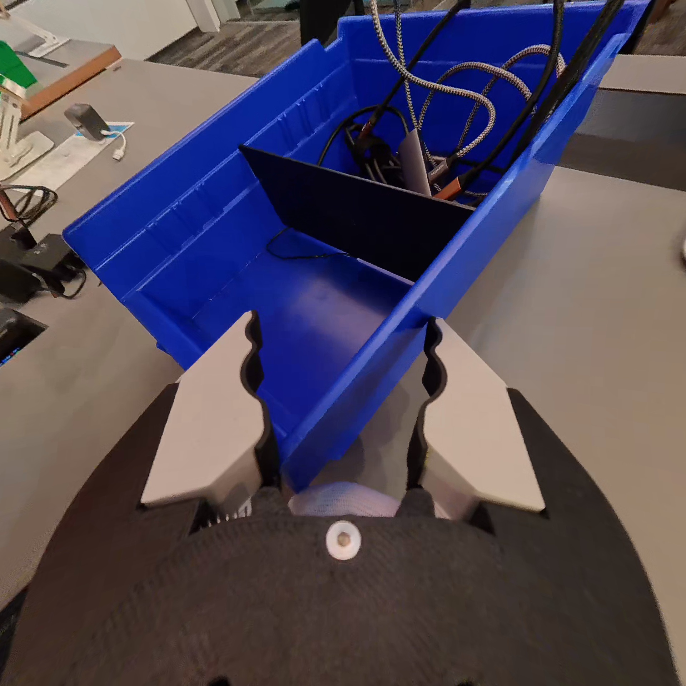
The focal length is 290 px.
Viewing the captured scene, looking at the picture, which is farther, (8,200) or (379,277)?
(8,200)

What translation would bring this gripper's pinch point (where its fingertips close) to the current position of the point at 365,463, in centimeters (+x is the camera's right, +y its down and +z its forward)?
(1.3, 8.7, 1.9)

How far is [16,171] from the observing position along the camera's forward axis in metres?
0.750

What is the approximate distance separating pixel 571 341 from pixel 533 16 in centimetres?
19.8

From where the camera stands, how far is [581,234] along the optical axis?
20.9 centimetres

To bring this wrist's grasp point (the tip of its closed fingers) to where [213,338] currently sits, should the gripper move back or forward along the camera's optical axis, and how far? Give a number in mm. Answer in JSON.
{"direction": "forward", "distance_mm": 88}

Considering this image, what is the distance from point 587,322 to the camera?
0.589 ft

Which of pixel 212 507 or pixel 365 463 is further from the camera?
pixel 365 463

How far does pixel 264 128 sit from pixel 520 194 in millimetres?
202

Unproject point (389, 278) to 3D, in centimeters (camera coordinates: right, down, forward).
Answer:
(3.6, -5.1, 22.7)

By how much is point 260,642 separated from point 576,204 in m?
0.303

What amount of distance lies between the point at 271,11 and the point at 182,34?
116.4 cm

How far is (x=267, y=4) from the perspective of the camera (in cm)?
344.1

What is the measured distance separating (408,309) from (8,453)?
347 mm

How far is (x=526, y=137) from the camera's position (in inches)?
5.33

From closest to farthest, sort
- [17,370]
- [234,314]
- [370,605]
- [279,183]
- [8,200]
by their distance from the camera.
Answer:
[370,605] → [279,183] → [234,314] → [17,370] → [8,200]

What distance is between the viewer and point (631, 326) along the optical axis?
0.564 ft

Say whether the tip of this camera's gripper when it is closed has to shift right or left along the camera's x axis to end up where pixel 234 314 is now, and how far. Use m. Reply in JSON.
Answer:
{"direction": "left", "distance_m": 0.093}

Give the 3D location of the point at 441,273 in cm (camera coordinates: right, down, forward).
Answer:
(4.0, -2.8, 11.7)

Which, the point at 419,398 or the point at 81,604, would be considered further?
the point at 419,398

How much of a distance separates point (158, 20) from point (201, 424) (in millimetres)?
5430

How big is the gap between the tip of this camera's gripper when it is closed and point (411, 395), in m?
0.073

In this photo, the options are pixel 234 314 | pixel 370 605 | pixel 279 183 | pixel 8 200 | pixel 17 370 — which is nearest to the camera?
pixel 370 605

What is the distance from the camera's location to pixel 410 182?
20.8cm

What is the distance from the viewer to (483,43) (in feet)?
0.642

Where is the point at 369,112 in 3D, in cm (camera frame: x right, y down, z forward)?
(2.5, -21.9, 27.3)

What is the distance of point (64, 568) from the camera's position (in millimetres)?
49
